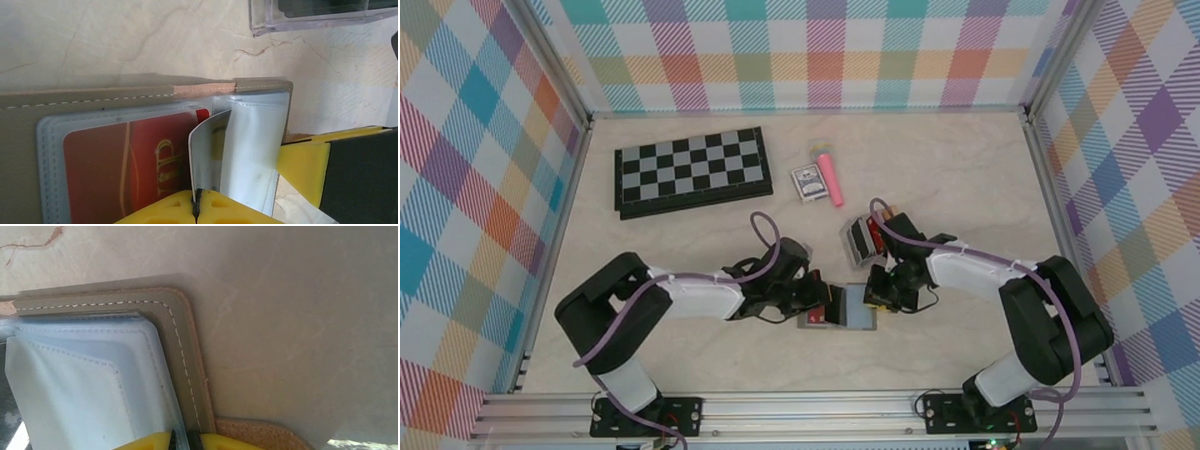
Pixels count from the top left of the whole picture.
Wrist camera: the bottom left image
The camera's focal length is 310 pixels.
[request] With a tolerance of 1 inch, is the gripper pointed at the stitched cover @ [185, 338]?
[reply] no
